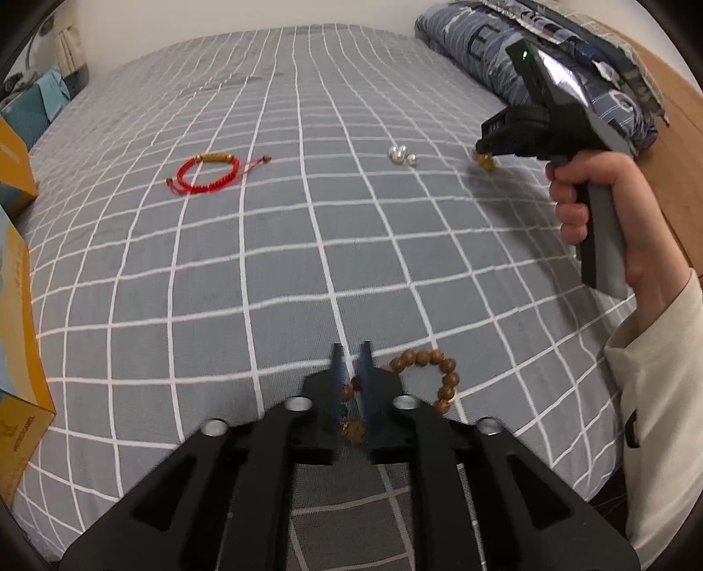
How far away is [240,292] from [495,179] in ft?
0.900

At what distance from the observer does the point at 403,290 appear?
16.1cm

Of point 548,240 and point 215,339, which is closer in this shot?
point 215,339

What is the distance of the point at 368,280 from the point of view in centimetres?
16.1

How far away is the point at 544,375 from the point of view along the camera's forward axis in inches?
5.47

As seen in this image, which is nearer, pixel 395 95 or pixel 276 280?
pixel 276 280

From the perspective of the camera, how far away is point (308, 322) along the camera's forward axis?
14.3 centimetres

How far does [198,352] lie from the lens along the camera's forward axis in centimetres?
12.7

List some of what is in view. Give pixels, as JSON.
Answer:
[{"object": "wooden bead bracelet", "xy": [447, 371]}]

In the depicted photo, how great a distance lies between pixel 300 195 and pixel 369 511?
0.204 metres

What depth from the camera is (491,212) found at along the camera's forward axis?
8.52 inches

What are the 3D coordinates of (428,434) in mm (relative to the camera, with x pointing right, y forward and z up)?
(21, 64, -40)

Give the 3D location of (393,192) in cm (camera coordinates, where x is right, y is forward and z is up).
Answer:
(3.6, 20.7, 7.8)

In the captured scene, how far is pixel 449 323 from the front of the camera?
153mm

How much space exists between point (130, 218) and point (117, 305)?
84mm

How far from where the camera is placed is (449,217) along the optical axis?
20.2cm

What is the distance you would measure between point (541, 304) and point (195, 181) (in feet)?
0.996

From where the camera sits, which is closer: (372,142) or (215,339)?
(215,339)
